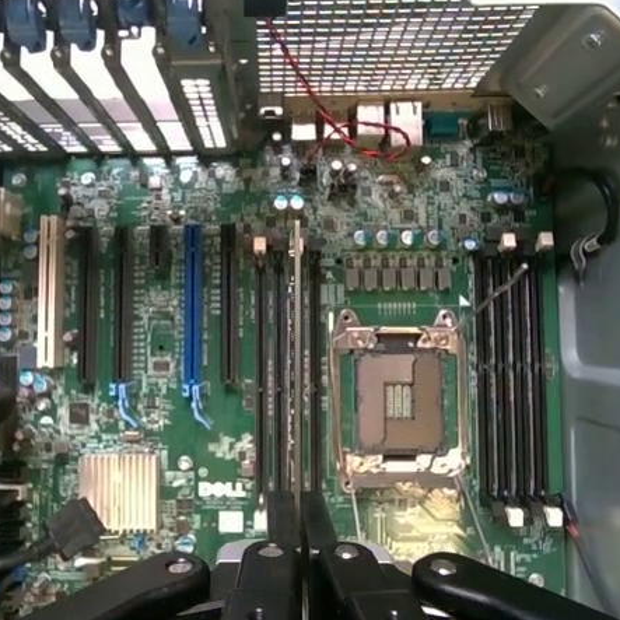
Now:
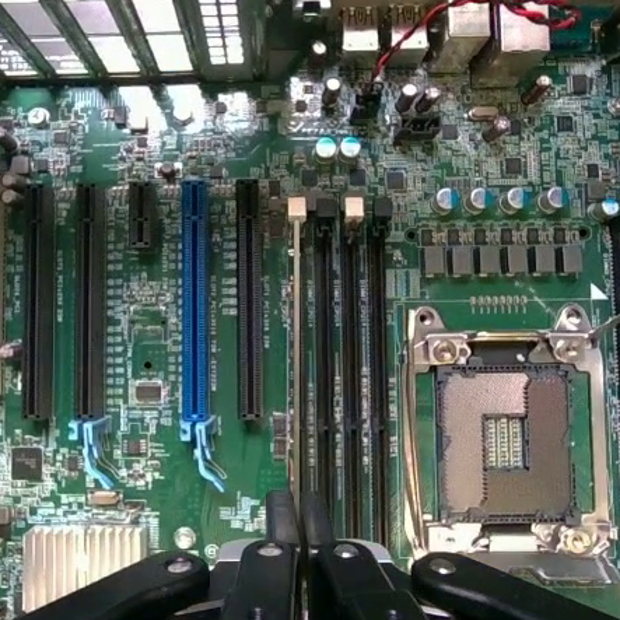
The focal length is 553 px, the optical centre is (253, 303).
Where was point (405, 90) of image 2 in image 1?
[333, 165]
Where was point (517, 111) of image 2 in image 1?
[412, 177]
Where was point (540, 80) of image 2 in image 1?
[423, 160]
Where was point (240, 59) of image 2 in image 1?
[223, 144]
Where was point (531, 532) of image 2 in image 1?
[414, 460]
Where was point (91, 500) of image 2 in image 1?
[122, 437]
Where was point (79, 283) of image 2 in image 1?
[115, 292]
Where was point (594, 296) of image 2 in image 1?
[461, 303]
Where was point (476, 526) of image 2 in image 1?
[379, 456]
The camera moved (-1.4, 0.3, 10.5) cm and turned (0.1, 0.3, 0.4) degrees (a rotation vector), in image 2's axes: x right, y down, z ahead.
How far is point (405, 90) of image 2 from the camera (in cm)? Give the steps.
Match in image 1: (333, 165)
Lens distortion: small
With the camera's turn undone = (333, 165) rotated by (-0.1, -0.3, -0.4) degrees = (329, 166)
Parallax in x = 329 - 405 = -76 px
Pixels from centre = 329 - 253 = 76 px
Depth = (focal length * move right - pixels from centre * move ahead) / parallax = (553 * (-1.4) - 76 * 10.5) / (-76) = (-774.2 - 798) / (-76) = -1572.2 / (-76) = 20.7 cm
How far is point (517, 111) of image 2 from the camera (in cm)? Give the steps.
Match in image 1: (412, 177)
Lens distortion: small
With the camera's turn undone = (412, 177) rotated by (-0.1, -0.3, -0.4) degrees = (408, 177)
Parallax in x = 408 - 517 = -109 px
Pixels from centre = 408 - 253 = 155 px
Depth = (focal length * move right - pixels from centre * move ahead) / parallax = (553 * (-1.4) - 155 * 10.5) / (-109) = (-774.2 - 1627.5) / (-109) = -2401.7 / (-109) = 22.0 cm
